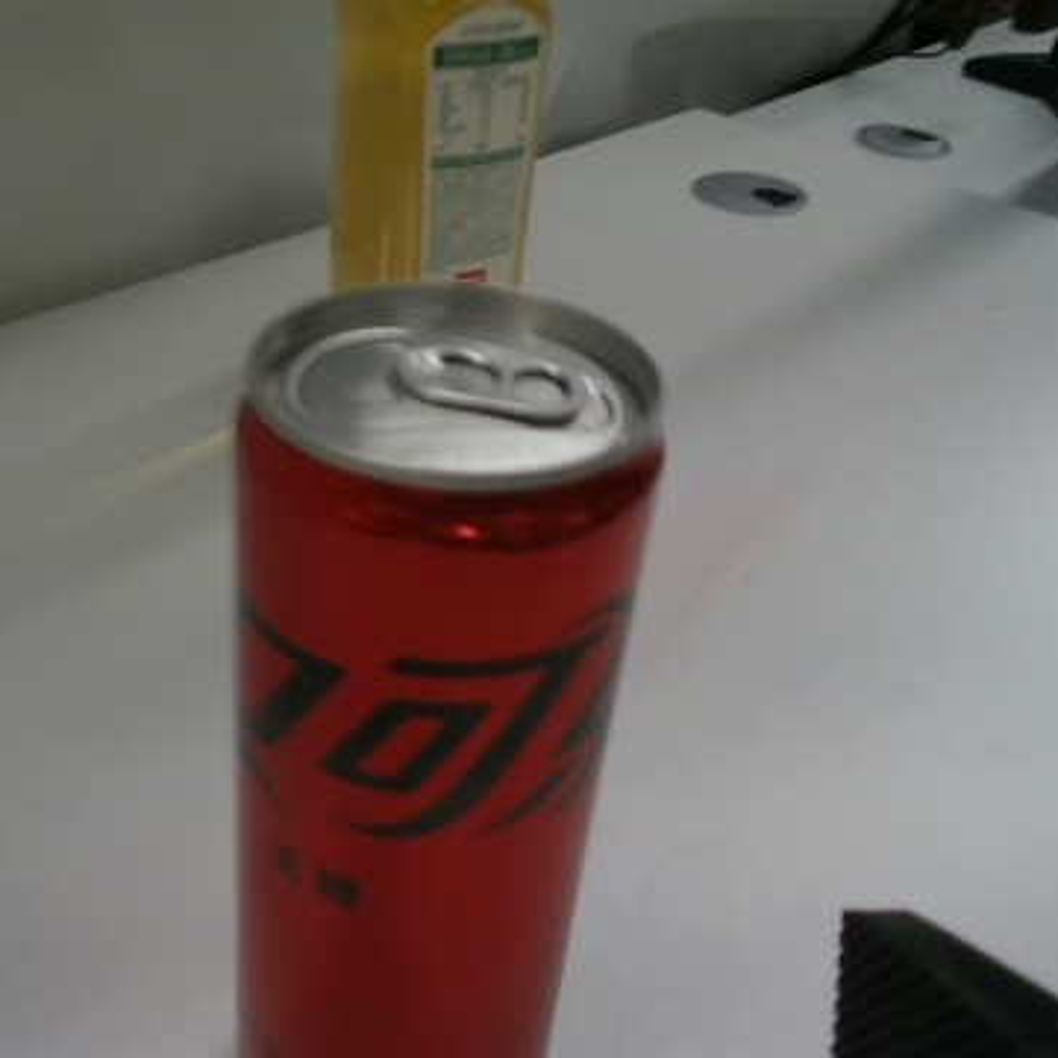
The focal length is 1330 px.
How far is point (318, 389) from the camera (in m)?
0.173
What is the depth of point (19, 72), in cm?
44.2
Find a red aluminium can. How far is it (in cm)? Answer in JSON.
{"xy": [439, 692], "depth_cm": 16.9}
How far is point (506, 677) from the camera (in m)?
0.170
